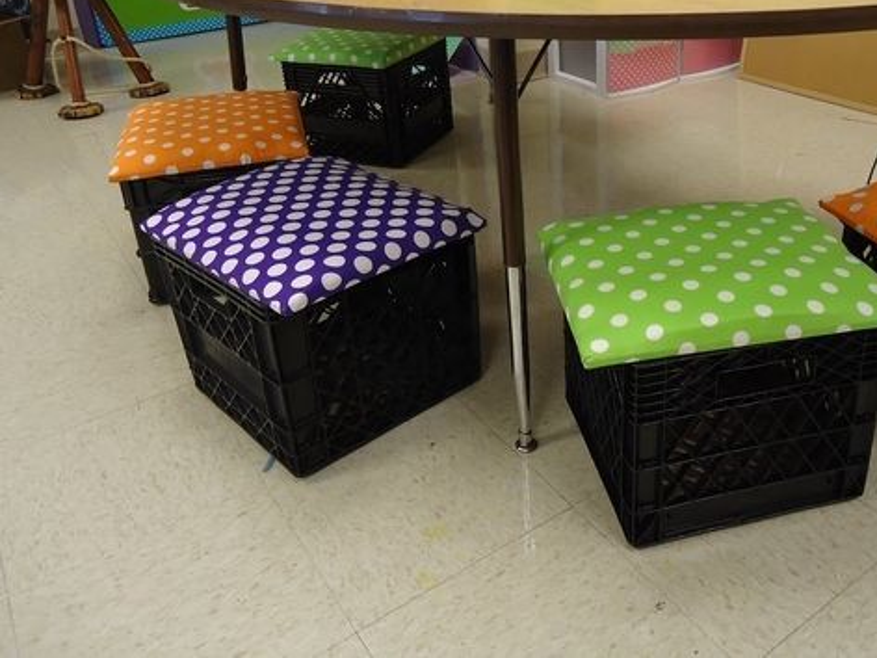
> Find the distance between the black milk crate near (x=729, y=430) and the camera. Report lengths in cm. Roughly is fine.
The depth is 124 centimetres.
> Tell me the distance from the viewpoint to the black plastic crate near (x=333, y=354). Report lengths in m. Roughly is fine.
1.33 metres, roughly.
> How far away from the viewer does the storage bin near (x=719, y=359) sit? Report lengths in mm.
It's 1161 millimetres away.
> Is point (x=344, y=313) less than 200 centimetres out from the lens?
Yes.
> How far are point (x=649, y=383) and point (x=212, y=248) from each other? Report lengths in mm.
Straight line: 542 millimetres.
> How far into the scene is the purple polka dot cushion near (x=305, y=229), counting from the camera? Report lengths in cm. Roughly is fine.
131 centimetres or so.
